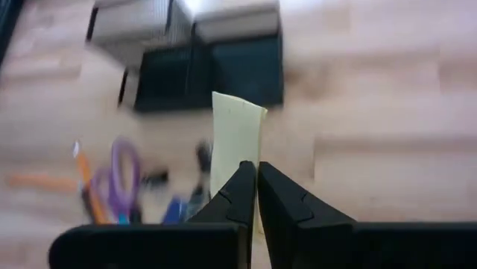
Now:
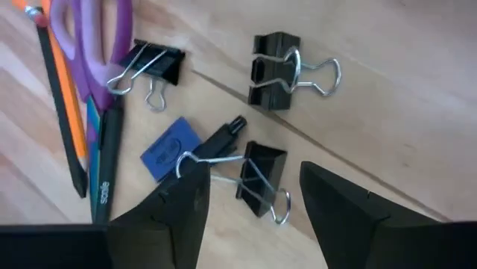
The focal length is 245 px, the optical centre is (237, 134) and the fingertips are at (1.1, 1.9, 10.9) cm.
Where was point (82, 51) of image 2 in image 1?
[114, 190]
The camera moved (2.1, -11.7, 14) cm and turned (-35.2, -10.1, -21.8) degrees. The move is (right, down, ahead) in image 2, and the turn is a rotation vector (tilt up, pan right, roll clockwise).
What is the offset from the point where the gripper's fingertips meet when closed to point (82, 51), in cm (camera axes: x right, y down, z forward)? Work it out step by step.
In image 1: (114, 190)
Lens distortion: small
Without the rotation = (114, 190) rotated by (35.2, 10.1, 21.8) degrees = (172, -7)
Disparity in x = 172 - 82 = 90 px
Pixels from centre = 172 - 237 = -65 px
Depth = (focal length * move right - pixels from centre * move ahead) / disparity = (245 * 2.1 - (-65) * 14) / 90 = (514.5 - (-910)) / 90 = 1424.5 / 90 = 15.8 cm
Right of the camera ~ -10.2 cm
Down from the camera ~ -5.5 cm
Offset = (right, down, depth) - fingertips = (-10.2, -5.5, 15.8) - (1.1, 1.9, 10.9) = (-11.3, -7.4, 4.9) cm
Would closing now pinch that exact spot? no
